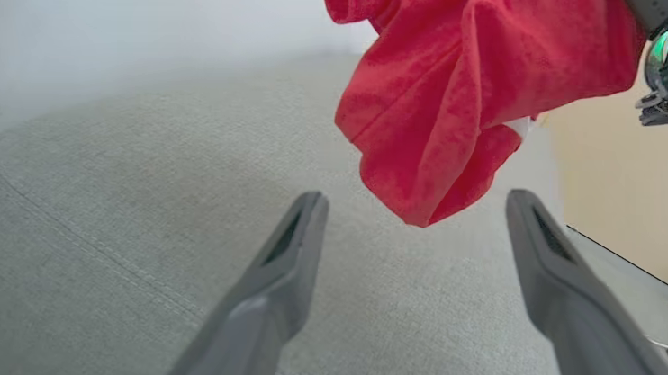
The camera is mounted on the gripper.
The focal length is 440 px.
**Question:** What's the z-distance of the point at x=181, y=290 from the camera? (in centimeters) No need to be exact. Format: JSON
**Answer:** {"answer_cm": 32}

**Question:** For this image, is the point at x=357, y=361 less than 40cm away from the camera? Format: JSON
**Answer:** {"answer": true}

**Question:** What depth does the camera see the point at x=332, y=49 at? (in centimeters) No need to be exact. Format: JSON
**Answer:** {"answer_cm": 112}

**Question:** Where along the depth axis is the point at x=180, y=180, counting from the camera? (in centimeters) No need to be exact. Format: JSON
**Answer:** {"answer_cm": 37}

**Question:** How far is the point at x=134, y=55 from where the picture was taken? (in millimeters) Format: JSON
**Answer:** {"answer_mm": 611}

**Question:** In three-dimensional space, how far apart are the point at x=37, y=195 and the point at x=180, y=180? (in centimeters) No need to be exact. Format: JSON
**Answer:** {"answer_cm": 9}

